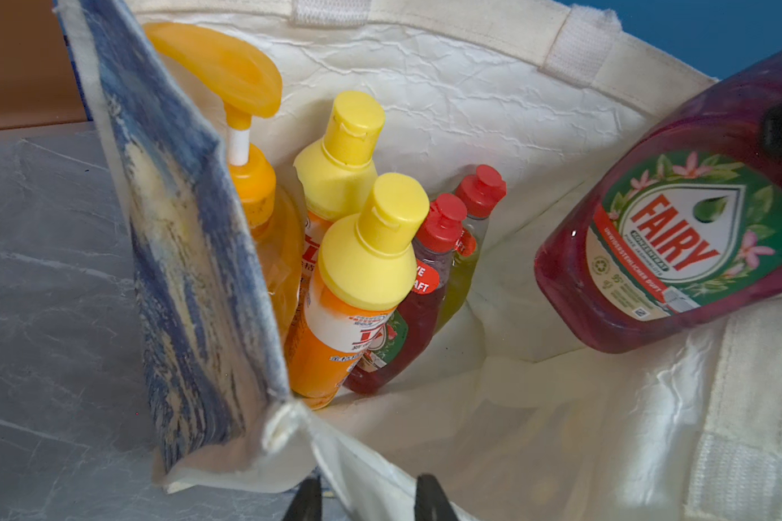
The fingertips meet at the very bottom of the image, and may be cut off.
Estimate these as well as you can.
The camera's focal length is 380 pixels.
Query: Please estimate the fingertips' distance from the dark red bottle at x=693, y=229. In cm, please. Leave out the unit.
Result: 18.7
